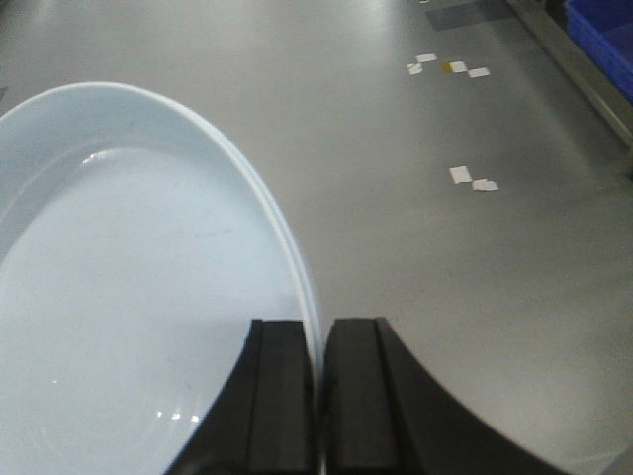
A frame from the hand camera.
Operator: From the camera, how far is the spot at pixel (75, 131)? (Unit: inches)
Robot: Close to 6.5 inches.
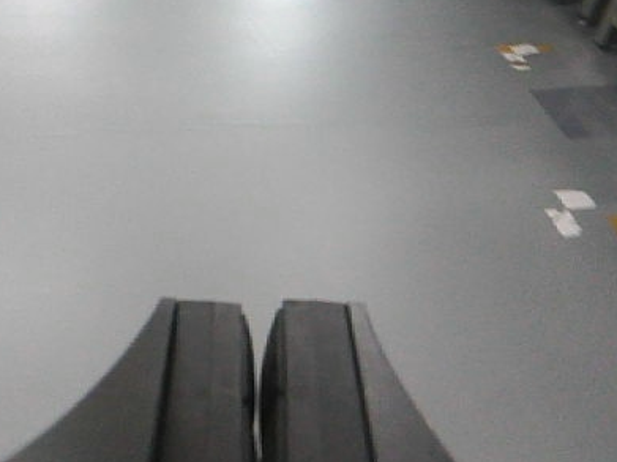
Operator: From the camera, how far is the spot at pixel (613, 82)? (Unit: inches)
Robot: Close to 75.0 inches.
